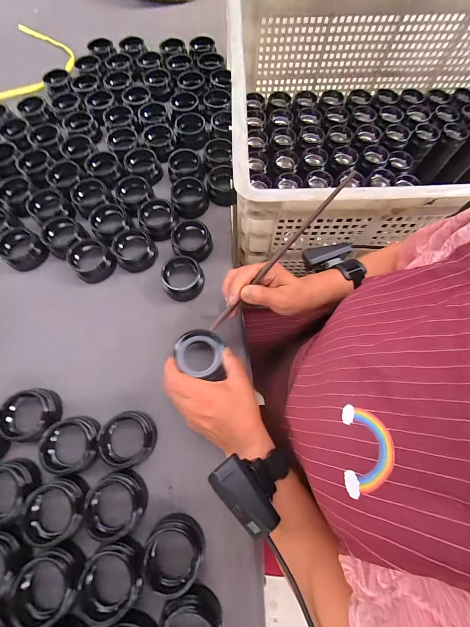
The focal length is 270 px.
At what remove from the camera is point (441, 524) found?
0.159m

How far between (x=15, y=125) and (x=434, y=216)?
0.816 metres

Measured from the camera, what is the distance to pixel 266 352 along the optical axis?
20.29 inches

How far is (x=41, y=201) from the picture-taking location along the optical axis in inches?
18.65

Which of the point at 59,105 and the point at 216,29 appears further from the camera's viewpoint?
the point at 216,29

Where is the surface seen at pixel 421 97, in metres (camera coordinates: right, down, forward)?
(0.484, -0.561, 0.696)

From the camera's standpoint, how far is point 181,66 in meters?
0.622

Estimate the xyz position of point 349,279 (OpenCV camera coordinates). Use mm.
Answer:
(160, -48, 381)

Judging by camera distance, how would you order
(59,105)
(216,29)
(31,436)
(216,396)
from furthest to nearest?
1. (216,29)
2. (59,105)
3. (31,436)
4. (216,396)

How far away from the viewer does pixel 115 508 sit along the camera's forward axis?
0.339 meters

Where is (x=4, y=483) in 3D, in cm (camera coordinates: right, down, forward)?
(-29.0, 21.4, 34.4)

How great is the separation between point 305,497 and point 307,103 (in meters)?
0.885

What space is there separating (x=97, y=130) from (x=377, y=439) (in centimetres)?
73.1

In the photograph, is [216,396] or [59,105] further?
[59,105]

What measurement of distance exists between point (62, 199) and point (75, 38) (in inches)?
36.78

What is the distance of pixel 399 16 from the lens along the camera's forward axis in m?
0.566

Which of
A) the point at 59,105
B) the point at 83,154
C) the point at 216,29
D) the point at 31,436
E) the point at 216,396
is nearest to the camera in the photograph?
the point at 216,396

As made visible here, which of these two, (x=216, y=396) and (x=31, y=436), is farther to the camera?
(x=31, y=436)

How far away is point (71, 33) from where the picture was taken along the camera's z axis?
92.8cm

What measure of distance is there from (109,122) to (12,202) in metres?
0.257

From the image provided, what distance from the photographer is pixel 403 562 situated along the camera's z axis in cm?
16.9

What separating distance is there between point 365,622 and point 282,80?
0.983 meters

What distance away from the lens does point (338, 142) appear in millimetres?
682
